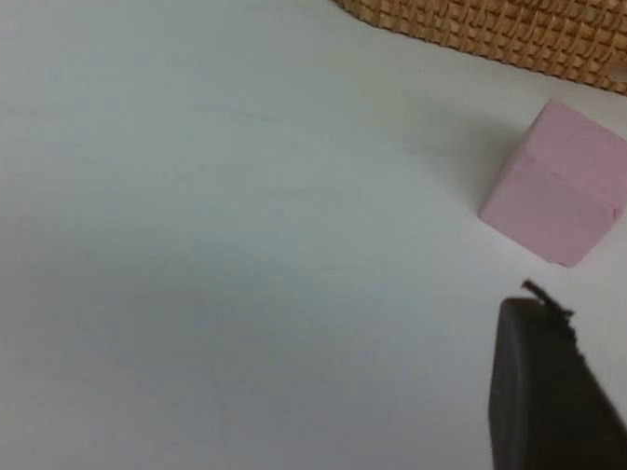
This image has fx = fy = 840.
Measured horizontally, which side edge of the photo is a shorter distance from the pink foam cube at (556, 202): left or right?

right

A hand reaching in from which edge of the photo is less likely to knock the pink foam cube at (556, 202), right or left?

left

